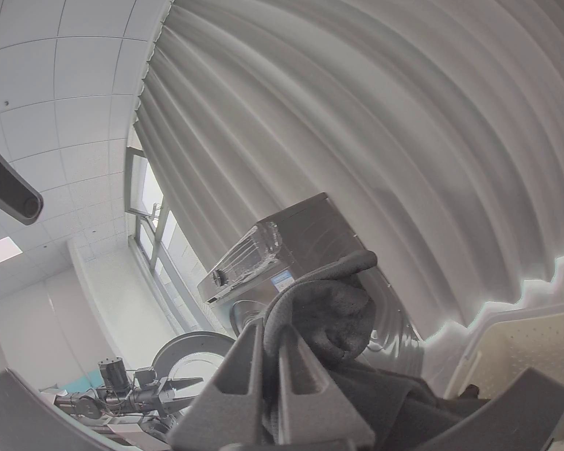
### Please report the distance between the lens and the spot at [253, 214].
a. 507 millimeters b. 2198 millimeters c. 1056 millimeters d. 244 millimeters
c

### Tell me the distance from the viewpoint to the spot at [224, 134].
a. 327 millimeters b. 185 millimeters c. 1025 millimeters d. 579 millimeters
c

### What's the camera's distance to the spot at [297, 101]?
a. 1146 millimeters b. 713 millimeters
b

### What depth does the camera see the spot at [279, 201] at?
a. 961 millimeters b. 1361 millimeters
a

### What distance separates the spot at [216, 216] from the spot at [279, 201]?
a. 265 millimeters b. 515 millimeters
b

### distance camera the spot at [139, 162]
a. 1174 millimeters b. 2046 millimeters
b

